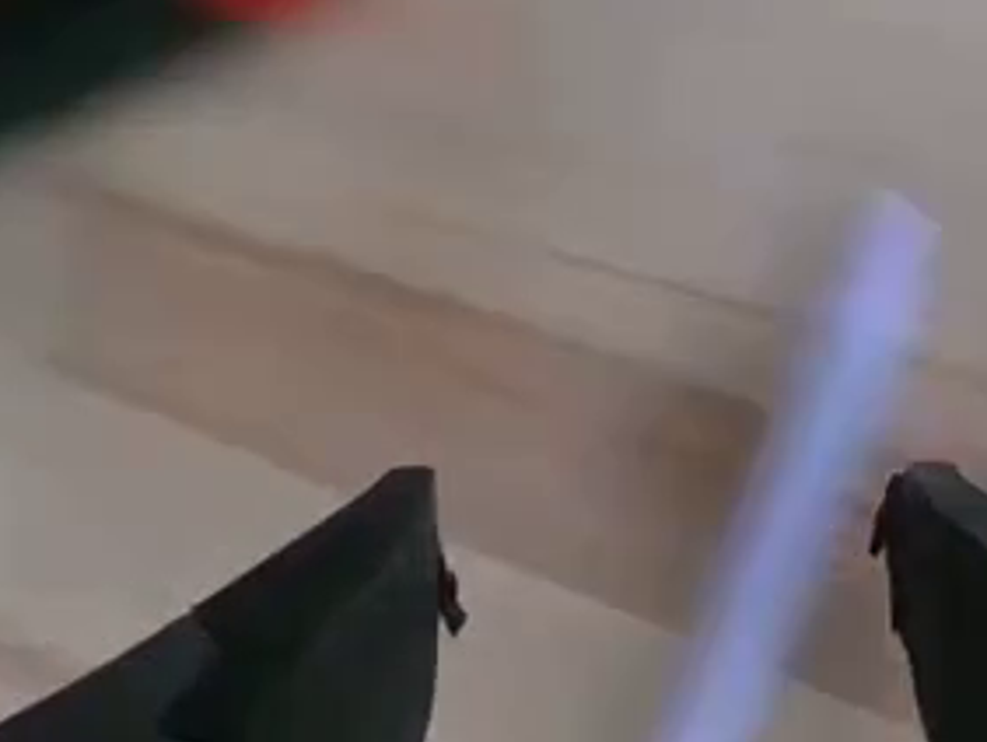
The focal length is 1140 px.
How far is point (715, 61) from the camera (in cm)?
12.4
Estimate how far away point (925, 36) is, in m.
0.115
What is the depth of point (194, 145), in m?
0.155
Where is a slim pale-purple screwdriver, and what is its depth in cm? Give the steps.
Location: (778, 526)
Edge pixels: (720, 561), (818, 598)
Apparent size = √((818 - 720)² + (598 - 561)²) = 105 px
True size ≈ 1.1 cm
Depth = focal length × true size / apparent size = 1140 × 1.1 / 105 = 11.9 cm
